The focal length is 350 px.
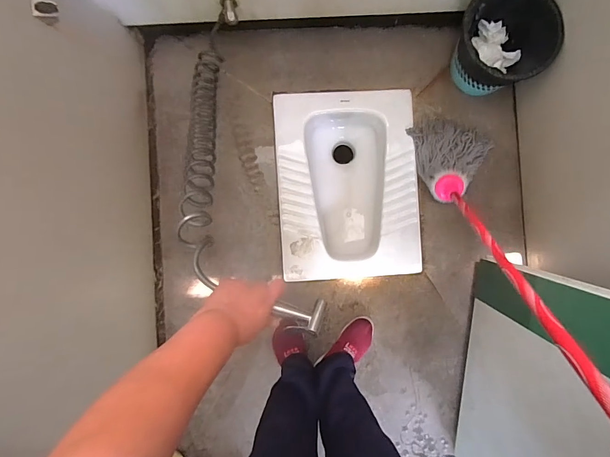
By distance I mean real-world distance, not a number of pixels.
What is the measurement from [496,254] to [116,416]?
0.60 m

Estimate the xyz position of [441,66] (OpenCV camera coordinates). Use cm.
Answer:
(42.3, -49.9, 99.1)

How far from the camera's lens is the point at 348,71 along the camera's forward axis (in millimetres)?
1018

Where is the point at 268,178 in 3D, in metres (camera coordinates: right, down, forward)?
(-0.102, -0.151, 1.037)

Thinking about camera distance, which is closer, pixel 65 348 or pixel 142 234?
pixel 65 348

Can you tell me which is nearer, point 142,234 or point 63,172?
point 63,172

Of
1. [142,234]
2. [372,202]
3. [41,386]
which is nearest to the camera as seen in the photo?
[41,386]

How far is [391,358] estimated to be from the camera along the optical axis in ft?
3.46

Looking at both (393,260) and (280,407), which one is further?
(393,260)

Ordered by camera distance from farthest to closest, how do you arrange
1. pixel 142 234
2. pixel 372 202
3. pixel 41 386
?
pixel 372 202, pixel 142 234, pixel 41 386

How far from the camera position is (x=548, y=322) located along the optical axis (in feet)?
1.48

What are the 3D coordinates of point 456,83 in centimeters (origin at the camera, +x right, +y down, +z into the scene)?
(45.3, -43.5, 96.0)

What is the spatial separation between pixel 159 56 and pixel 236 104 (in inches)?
9.55

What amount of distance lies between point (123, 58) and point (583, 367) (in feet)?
3.65

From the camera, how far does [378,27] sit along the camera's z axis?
99.3 cm

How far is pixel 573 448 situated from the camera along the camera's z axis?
1.845 feet

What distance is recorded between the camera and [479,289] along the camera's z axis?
995mm

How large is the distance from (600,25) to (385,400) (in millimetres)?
1098

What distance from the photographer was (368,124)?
3.570 ft

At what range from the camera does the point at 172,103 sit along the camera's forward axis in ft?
3.26

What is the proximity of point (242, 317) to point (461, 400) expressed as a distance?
33.92 inches

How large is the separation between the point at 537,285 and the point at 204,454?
100.2 centimetres

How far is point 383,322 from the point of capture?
3.447ft
